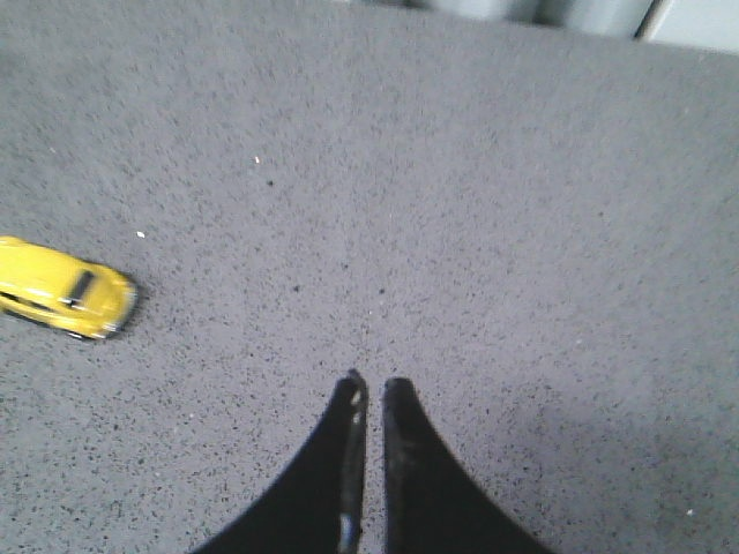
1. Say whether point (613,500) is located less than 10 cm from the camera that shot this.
no
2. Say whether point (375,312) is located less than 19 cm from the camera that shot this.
no
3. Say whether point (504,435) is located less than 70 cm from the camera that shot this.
yes
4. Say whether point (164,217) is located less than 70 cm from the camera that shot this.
yes
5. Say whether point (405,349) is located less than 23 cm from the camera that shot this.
no
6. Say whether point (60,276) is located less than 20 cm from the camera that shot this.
no
